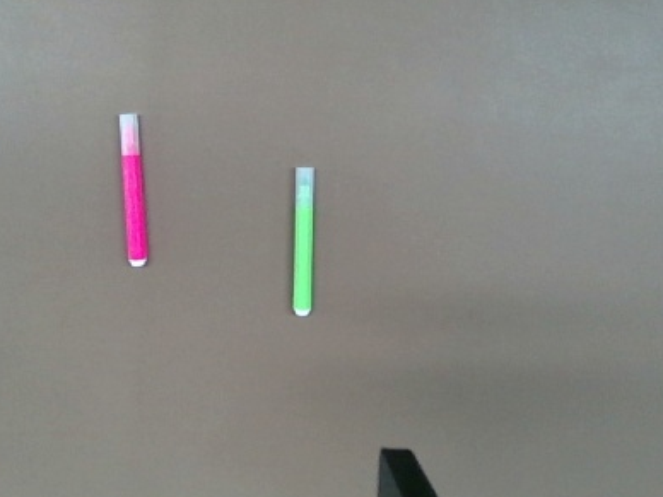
In a per-half count of items, which half's total, right or left, does the pink pen at pixel (130, 120) not add to? Format: JSON Answer: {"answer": "right"}
For someone facing the camera, would it be right to tell them the green pen at pixel (305, 175) is on their right compared to the pink pen at pixel (130, 120)? Format: JSON Answer: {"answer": "no"}
From the camera's view, which side of the gripper is the green pen at pixel (305, 175) not on, right or left? Format: JSON Answer: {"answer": "left"}
